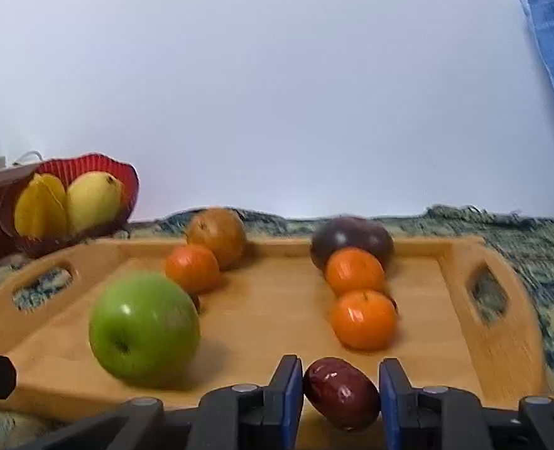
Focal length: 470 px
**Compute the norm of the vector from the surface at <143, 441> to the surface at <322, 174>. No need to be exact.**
The segment joining the surface at <143, 441> and the surface at <322, 174> has a length of 0.72 m.

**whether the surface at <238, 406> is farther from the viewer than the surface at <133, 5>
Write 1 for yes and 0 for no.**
0

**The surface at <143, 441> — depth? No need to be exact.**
The distance between the lens and the surface at <143, 441> is 0.08 m.

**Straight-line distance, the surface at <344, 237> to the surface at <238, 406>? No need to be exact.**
The distance from the surface at <344, 237> to the surface at <238, 406> is 0.27 m.

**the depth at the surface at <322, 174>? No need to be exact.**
The surface at <322, 174> appears at a camera distance of 0.78 m.

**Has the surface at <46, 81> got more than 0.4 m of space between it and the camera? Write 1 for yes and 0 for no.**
1

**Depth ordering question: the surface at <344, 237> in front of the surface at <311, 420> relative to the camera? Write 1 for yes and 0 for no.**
0

